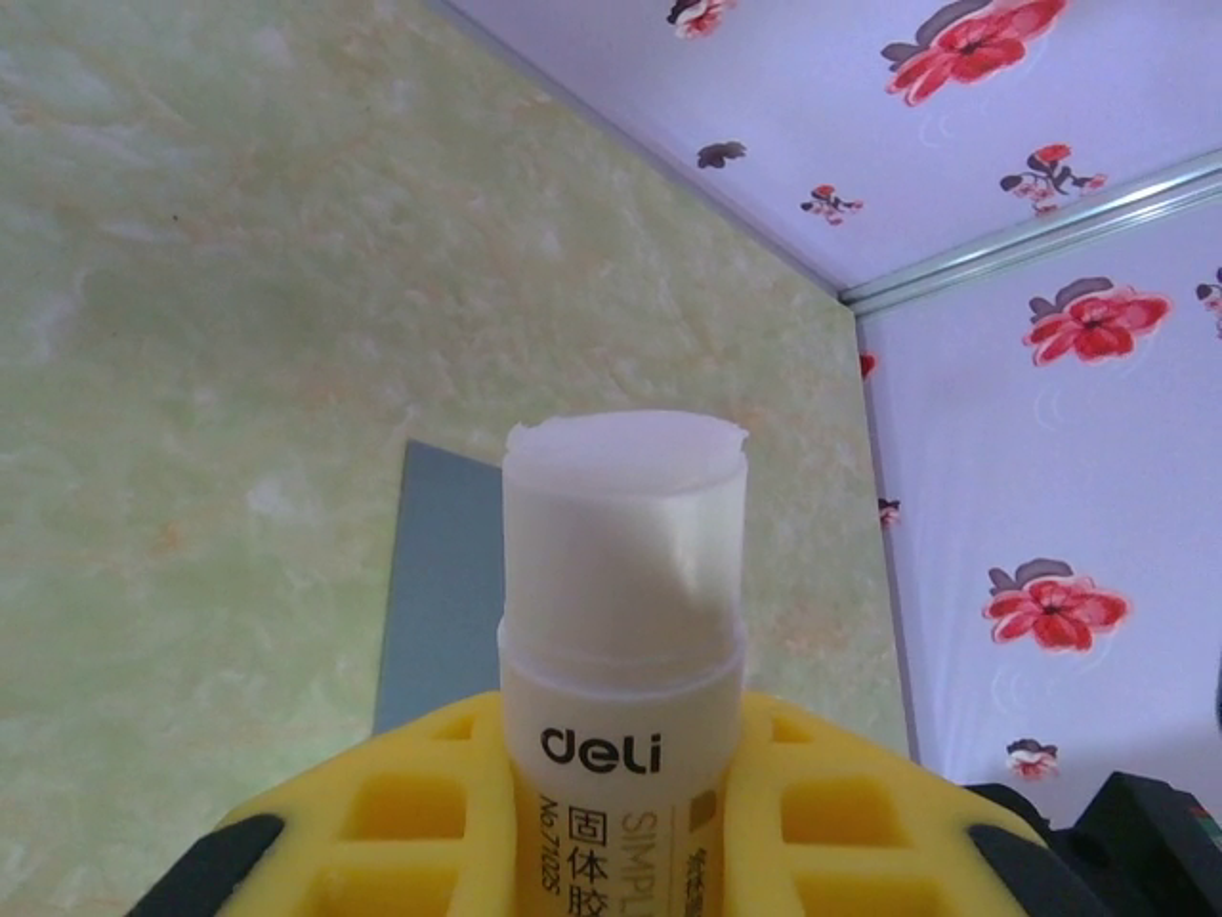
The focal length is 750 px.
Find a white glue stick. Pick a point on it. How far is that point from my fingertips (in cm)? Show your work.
Where the fingertips would meet: pixel (619, 692), depth ~ 9.5 cm
White glue stick: pixel (621, 639), depth ~ 6.5 cm
Ahead = object depth - fingertip depth = 6.5 - 9.5 = -3.0 cm
Right of the fingertips ~ 0.0 cm
Down from the fingertips ~ -1.4 cm
Distance = sqrt(ahead**2 + right**2 + down**2) = sqrt((-3.0)**2 + 0.0**2 + (-1.4)**2) = 3.3 cm
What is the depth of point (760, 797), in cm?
6.9
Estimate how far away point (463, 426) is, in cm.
39.6
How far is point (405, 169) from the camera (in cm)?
40.4
